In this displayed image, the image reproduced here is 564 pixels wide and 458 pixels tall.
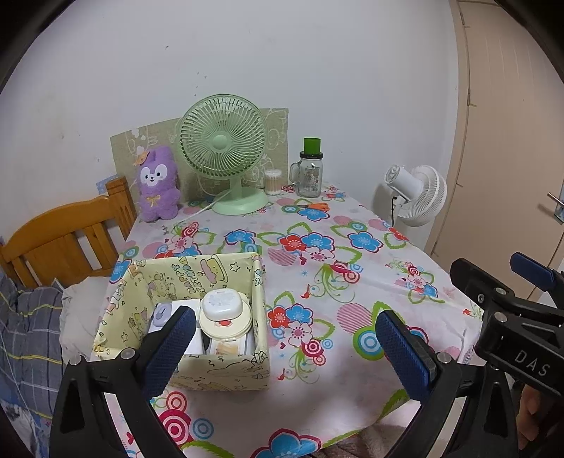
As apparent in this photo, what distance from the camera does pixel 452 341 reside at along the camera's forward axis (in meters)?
0.25

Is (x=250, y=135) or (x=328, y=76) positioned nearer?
(x=250, y=135)

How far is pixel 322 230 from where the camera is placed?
20.26 inches

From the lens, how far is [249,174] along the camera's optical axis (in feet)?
2.33

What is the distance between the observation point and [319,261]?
42.0 cm

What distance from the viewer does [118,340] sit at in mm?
188

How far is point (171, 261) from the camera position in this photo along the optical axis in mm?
270

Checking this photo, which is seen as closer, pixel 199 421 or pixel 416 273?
pixel 199 421

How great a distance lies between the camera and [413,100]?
0.70 meters

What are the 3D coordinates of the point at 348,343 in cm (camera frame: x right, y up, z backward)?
(9.0, -13.7, -27.4)

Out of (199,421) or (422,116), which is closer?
(199,421)

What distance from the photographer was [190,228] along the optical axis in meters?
0.52

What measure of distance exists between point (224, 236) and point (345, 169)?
58.6 centimetres

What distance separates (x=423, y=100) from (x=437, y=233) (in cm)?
85.9

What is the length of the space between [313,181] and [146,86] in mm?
620

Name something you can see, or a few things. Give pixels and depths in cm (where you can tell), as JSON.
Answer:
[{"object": "white round-cornered case", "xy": [224, 304], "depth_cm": 25.9}, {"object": "green desk fan", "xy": [226, 155], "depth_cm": 45.2}, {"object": "purple plush", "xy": [157, 185], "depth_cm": 52.0}, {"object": "wooden chair", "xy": [63, 240]}, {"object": "white fan", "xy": [416, 197], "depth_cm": 76.9}, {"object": "pale yellow patterned box", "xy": [226, 373], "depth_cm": 17.2}]

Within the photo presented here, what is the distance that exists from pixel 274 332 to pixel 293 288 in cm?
9.2

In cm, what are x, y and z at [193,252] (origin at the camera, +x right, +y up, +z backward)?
(-19.7, -1.4, -44.5)
